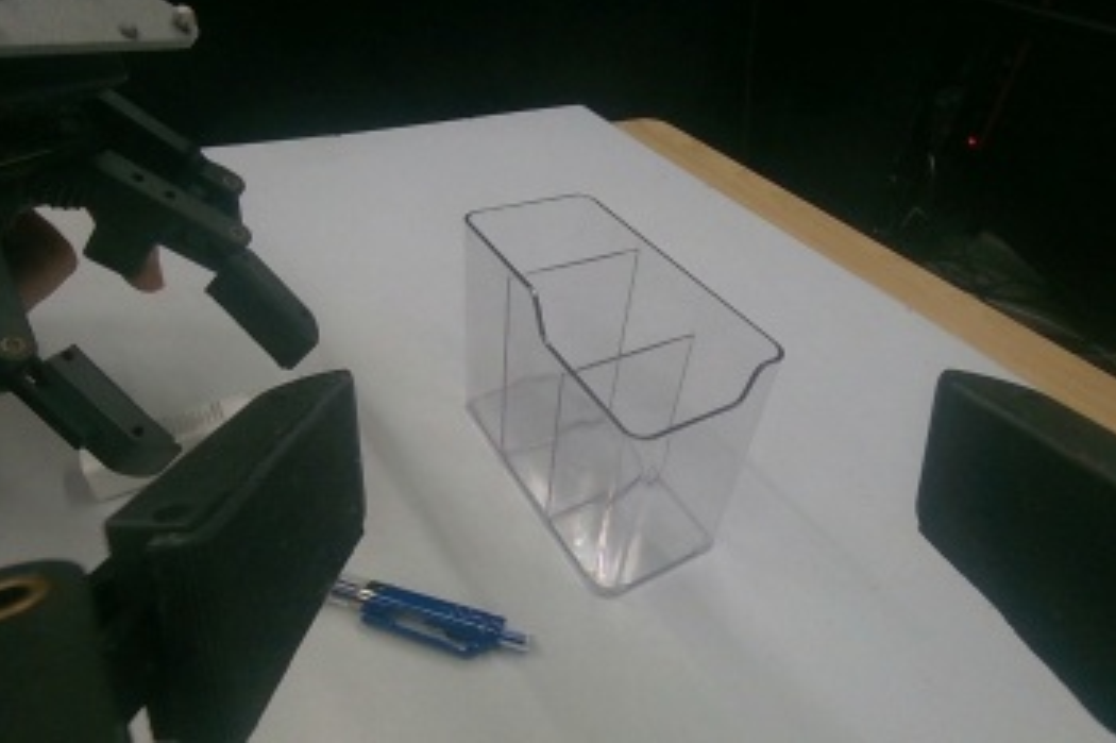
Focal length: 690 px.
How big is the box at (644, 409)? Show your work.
Real size ≈ 15.2 cm
Opposite edges: (508, 208), (719, 519)
Size in pixels = √((719 - 508)² + (519 - 208)²) = 376 px
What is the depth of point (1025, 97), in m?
1.808
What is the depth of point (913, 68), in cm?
147.6
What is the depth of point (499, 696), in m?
0.228
